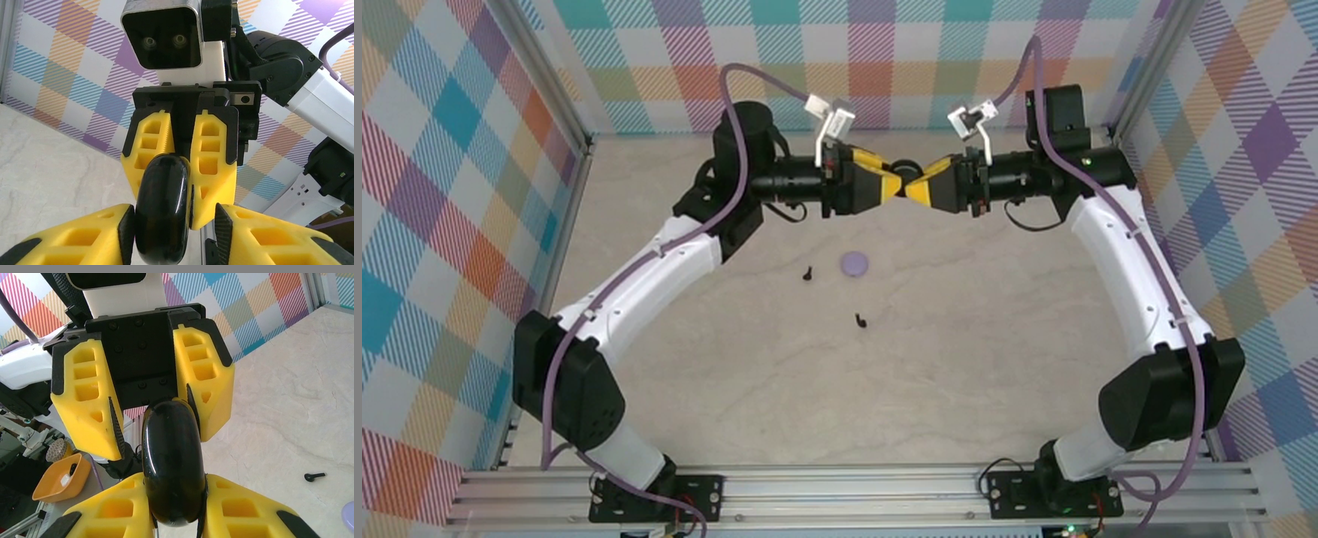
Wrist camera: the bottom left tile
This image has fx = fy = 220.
The glossy black round charging case at (171,466) and the orange bowl at (61,477) differ in depth, and the closer of them is the glossy black round charging case.
At full length, the glossy black round charging case at (171,466) measures close to 0.04 m.
From the image, the width of the glossy black round charging case at (171,466) is estimated at 0.02 m.
A straight line from the glossy black round charging case at (171,466) to the orange bowl at (61,477) would be 1.00 m long.
